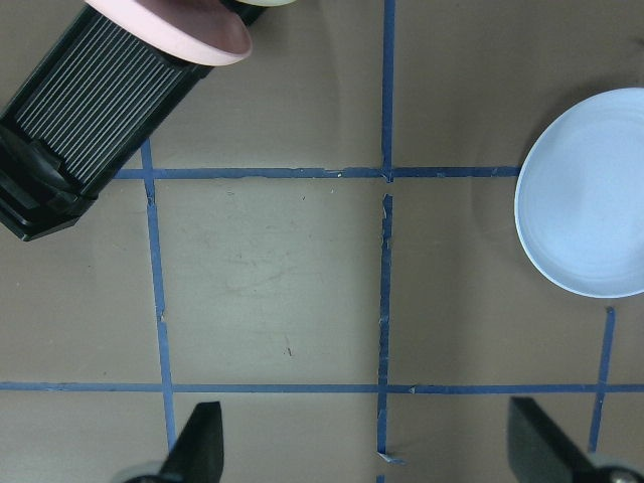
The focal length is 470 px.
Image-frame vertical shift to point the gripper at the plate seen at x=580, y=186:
Up.
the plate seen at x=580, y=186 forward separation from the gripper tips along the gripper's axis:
31.3 cm.
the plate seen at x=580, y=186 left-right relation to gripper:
Right.
